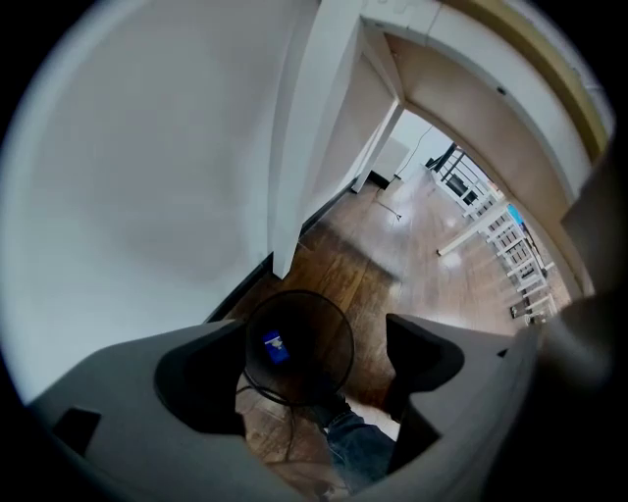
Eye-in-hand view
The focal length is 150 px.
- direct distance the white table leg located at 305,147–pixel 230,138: 4.1 inches
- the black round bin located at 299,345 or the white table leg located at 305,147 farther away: the black round bin
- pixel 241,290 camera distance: 19.2 inches
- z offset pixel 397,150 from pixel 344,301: 20.5 inches
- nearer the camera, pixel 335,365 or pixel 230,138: pixel 230,138
